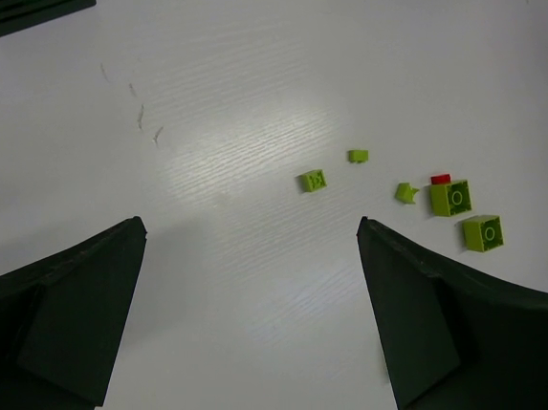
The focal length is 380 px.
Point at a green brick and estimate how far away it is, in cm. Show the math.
Pixel: (483, 230)
Endpoints: (465, 237), (501, 230)
Span in pixels = √((501 - 465)² + (237 - 230)²) = 37 px
Physical span ≈ 3.8 cm
Distance from the camera = focal length × physical span / span in pixels = 380 × 3.8 / 37 = 39.0 cm
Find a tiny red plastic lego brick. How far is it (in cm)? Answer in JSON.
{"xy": [445, 178], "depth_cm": 38.0}
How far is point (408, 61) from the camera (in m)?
0.375
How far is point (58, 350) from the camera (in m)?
0.089
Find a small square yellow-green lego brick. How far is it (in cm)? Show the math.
Pixel: (313, 181)
Endpoints: (302, 184), (325, 177)
Span in pixels = √((325 - 302)² + (184 - 177)²) = 24 px
Physical span ≈ 2.1 cm
Distance from the camera = focal length × physical span / span in pixels = 380 × 2.1 / 24 = 33.2 cm
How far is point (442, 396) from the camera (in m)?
0.081
